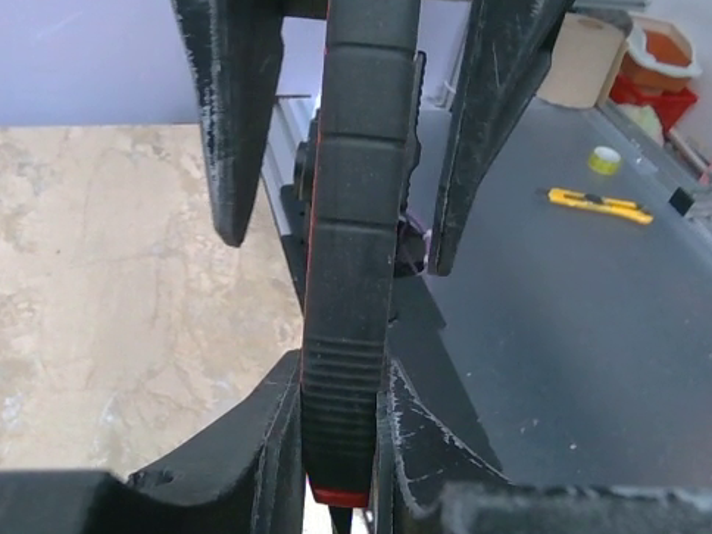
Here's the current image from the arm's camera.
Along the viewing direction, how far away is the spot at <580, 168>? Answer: 76.2 centimetres
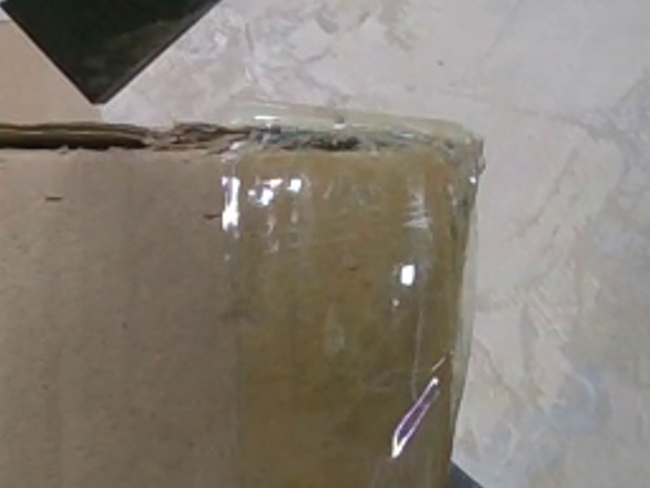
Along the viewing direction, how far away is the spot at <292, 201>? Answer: 9.5 centimetres
